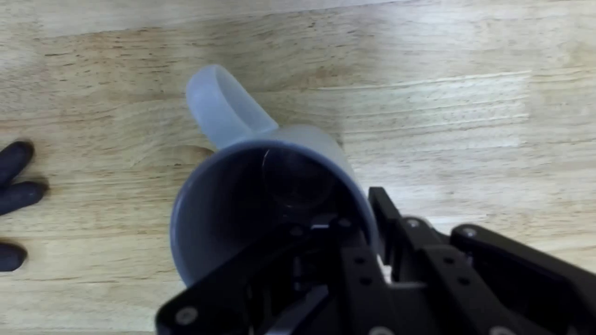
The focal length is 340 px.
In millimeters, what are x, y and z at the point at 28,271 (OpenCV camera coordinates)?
(-244, 92, 307)

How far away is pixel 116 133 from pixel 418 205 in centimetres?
24.0

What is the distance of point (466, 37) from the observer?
8.93 inches

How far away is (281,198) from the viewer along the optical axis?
25.9cm

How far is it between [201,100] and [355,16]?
134mm

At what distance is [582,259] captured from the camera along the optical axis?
25.8 cm

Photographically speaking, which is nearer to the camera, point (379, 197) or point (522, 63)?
point (379, 197)

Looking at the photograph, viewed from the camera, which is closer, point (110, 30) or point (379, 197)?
point (379, 197)

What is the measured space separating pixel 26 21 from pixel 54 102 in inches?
2.33

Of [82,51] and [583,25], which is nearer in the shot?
[583,25]

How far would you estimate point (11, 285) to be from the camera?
31.3 centimetres

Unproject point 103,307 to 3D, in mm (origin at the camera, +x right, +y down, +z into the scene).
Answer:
(-179, 125, 310)

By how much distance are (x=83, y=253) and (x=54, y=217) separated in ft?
0.126

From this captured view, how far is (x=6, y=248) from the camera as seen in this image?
0.966 feet

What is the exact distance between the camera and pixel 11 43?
0.256 m

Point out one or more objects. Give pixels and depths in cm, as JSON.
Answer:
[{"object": "handle", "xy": [213, 107], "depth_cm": 15.0}]

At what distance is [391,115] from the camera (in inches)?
9.60

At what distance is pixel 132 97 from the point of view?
25.8cm
